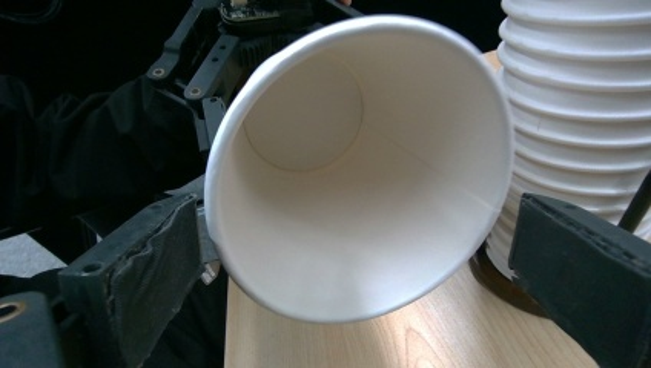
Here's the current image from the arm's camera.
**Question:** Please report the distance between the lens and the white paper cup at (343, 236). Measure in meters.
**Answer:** 0.129 m

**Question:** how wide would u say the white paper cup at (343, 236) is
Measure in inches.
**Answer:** 3.0 in

